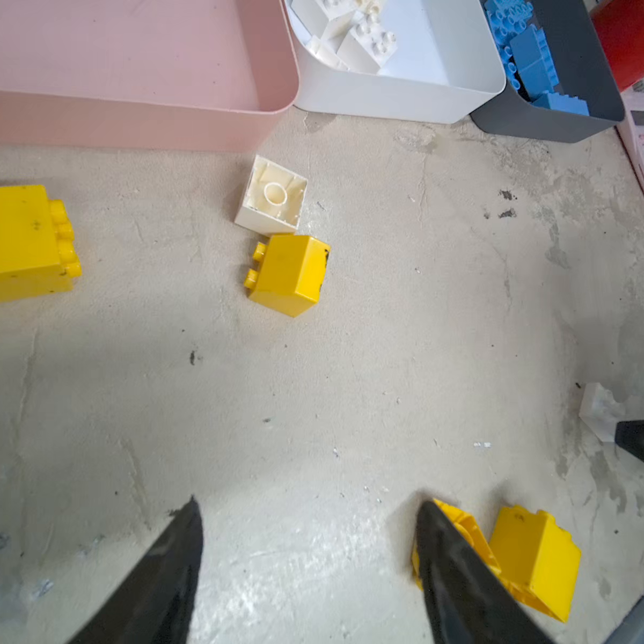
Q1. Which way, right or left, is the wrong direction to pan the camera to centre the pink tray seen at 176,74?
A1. right

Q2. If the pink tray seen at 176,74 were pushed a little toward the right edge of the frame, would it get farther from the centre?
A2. no

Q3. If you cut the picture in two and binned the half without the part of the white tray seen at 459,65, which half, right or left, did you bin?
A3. left

